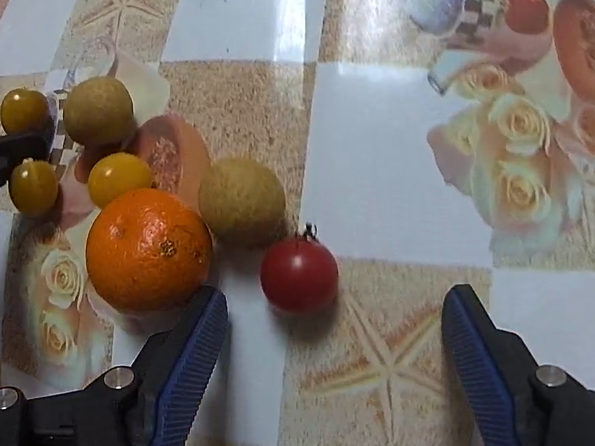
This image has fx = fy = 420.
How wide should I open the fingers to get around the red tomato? 2.2 cm
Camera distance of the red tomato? 11.1 cm
